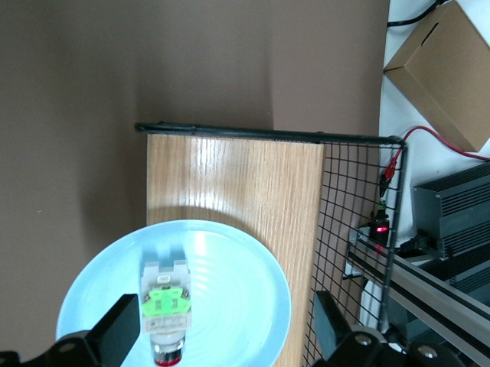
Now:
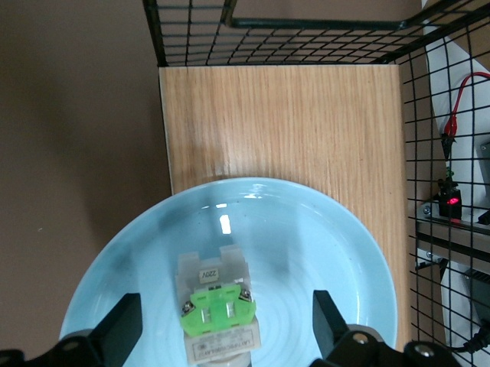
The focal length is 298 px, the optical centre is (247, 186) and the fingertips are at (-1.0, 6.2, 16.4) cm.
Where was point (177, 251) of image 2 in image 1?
[144, 260]
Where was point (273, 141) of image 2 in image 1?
[223, 191]
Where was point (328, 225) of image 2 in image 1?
[252, 254]
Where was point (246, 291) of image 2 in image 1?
[187, 292]
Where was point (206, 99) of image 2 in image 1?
[178, 158]
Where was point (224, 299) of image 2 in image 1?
[170, 296]
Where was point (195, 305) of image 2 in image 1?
[151, 298]
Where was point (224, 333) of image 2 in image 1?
[168, 317]
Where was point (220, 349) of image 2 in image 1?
[164, 326]
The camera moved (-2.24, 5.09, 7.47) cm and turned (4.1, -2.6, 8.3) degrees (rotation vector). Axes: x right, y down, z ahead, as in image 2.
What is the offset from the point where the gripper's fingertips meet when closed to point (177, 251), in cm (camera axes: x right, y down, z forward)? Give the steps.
Match in image 1: (144, 260)
Lens distortion: small
Without the rotation = (144, 260) rotated by (-4.1, 2.6, -8.3) degrees = (170, 295)
Parallax in y = 295 − 251 = 44 px
Pixels from centre = 295 − 186 = 109 px
Depth = (focal length × move down − pixels from centre × move ahead) / parallax = (298 × 5.09 − 109 × 7.47) / 44 = (1516.82 − 814.23) / 44 = 702.59 / 44 = 16.0 cm
Right of the camera = (x − centre x) × depth / focal length = (177 − 247) × 16.0 / 298 = -3.8 cm
Down from the camera = (y − centre y) × depth / focal length = (251 − 186) × 16.0 / 298 = 3.5 cm
Offset = (right, down, depth) − fingertips = (-3.8, 3.5, 16.0) − (-1.0, 6.2, 16.4) = (-2.8, -2.7, -0.4) cm
Between the fingers? no
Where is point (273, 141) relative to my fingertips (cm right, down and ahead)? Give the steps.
Match in image 1: (223, 191)
Lens distortion: small
Without the rotation = (223, 191) rotated by (-4.1, 2.6, -8.3) degrees = (239, 215)
Parallax in y = 215 − 141 = 74 px
Pixels from centre = 215 − 186 = 29 px
Depth = (focal length × move down − pixels from centre × move ahead) / parallax = (298 × 5.09 − 29 × 7.47) / 74 = (1516.82 − 216.63) / 74 = 1300.19 / 74 = 17.6 cm
Right of the camera = (x − centre x) × depth / focal length = (273 − 247) × 17.6 / 298 = 1.5 cm
Down from the camera = (y − centre y) × depth / focal length = (141 − 186) × 17.6 / 298 = -2.7 cm
Offset = (right, down, depth) − fingertips = (1.5, -2.7, 17.6) − (-1.0, 6.2, 16.4) = (2.5, -8.9, 1.2) cm
Between the fingers? no
